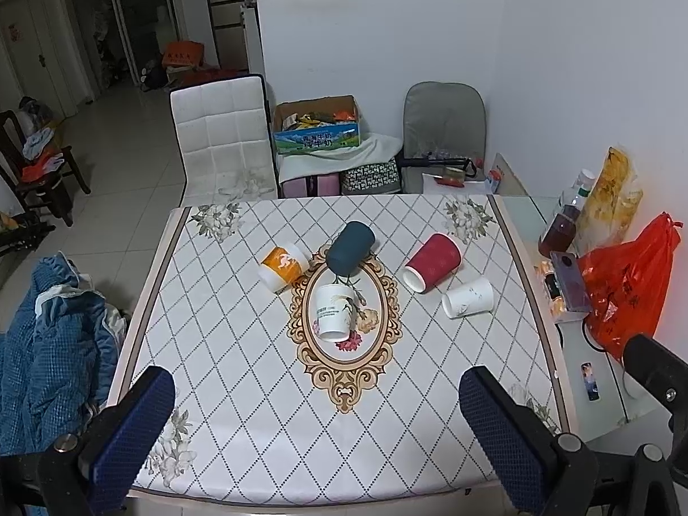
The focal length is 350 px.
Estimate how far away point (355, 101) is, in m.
1.396
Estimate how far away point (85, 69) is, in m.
3.337
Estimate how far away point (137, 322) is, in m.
0.668
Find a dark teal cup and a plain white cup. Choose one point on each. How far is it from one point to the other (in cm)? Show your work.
Dark teal cup: pixel (355, 242), depth ≈ 70.1 cm
Plain white cup: pixel (332, 299), depth ≈ 61.5 cm
Offset in the image plane ≈ 11.7 cm
Depth offset = 70.1 - 61.5 = 8.6 cm
Straight-line distance = √(offset in the image plane² + depth offset²) = √(11.7² + 8.6²) = 14.5 cm
